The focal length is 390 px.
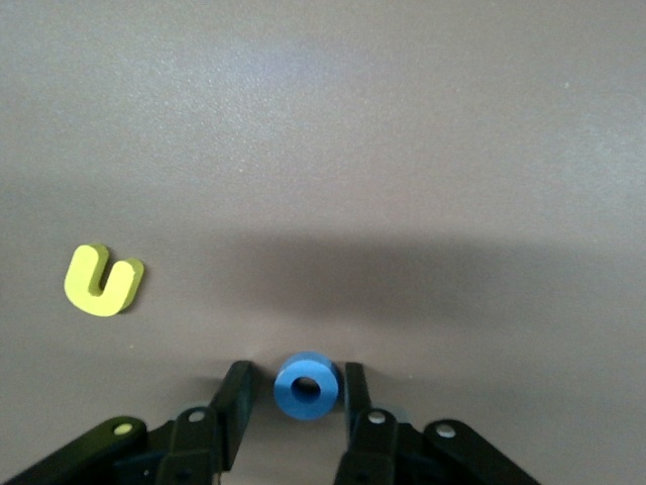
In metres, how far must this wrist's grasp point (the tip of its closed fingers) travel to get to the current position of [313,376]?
0.02

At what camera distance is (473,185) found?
14.7cm

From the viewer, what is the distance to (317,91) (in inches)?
5.58

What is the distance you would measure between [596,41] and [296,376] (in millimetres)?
164

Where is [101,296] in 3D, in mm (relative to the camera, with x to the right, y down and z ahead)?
(-83, 19, 143)

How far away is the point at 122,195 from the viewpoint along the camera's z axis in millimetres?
147

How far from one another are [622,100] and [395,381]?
0.446 ft

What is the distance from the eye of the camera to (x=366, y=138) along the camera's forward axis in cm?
14.4

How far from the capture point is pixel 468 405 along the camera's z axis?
0.16 metres

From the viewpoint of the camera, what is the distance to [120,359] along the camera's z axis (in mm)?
155

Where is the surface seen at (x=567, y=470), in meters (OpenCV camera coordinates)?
(0.102, 0.095, 0.163)

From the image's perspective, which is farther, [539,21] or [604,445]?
[604,445]

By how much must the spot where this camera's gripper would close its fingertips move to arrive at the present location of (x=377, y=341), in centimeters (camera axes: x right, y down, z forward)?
(3.1, -2.1, -0.9)

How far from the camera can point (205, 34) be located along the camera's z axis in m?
0.14

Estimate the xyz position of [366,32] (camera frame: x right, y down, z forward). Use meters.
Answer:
(0.015, -0.076, 0.139)

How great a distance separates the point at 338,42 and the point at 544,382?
15.5 centimetres

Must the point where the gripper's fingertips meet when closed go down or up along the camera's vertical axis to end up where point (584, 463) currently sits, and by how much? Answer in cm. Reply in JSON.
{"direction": "down", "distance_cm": 3.2}

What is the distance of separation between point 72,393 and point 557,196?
0.679ft

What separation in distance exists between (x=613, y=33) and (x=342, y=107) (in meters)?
0.10

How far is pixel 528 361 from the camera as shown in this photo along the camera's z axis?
156 millimetres

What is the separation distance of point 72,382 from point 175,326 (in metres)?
0.05

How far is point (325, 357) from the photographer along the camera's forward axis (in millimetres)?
155

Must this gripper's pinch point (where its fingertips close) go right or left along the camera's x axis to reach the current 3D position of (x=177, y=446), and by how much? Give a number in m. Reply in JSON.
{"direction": "left", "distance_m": 0.029}
